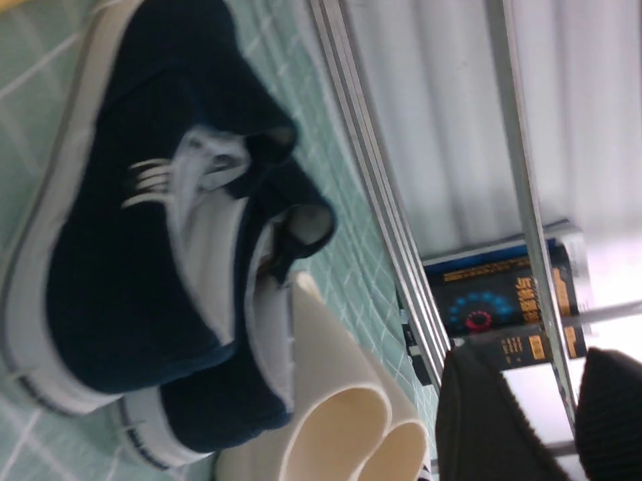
Q: From the camera, how far is the surface at (624, 118)? I need it in centimetres. Format: JSON
A: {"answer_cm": 74.1}
Q: Locate any navy shoes with one point. Format: JSON
A: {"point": [140, 253]}
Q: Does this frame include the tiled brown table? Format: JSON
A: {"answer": false}
Q: I want to know how far the surface at (132, 347) is from the surface at (461, 358). I need it in centimetres. Format: JSON
A: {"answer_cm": 13.9}
